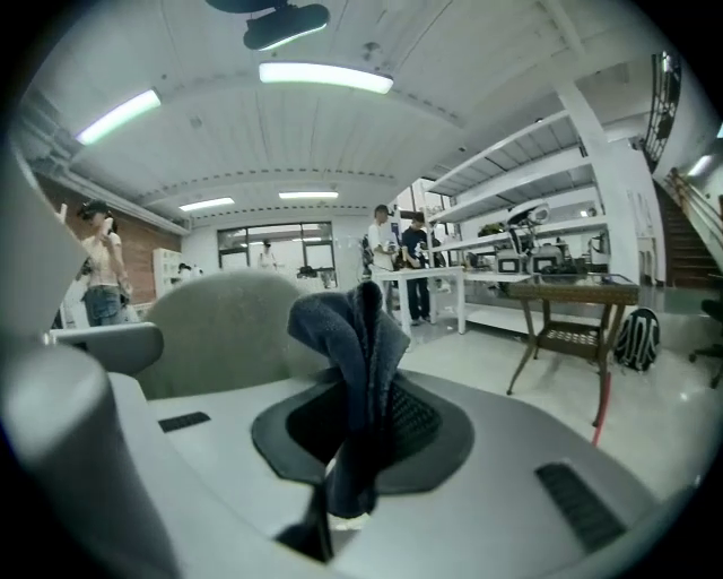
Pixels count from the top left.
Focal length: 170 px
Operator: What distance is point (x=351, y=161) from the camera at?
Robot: 2795 mm.
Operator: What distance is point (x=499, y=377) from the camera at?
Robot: 927 mm.
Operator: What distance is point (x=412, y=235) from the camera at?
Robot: 2268 mm.
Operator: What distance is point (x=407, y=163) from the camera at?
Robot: 2968 mm.
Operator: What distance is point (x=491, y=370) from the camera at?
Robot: 1027 mm.
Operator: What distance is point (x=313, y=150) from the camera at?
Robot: 2349 mm.
